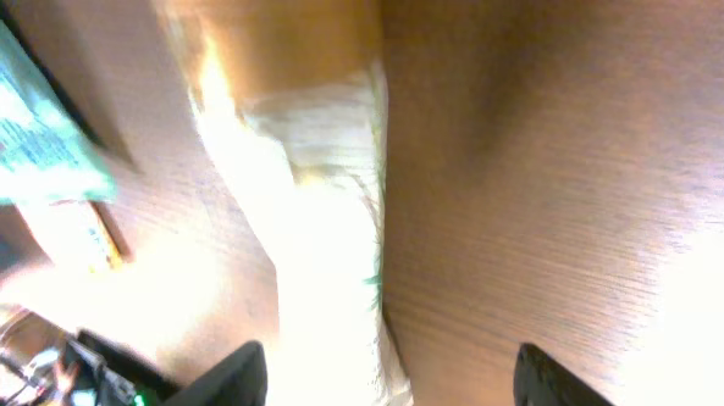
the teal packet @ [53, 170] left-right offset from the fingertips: Left: 0.174 m
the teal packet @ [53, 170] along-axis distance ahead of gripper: 0.122 m
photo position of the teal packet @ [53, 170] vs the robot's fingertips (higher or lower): Higher
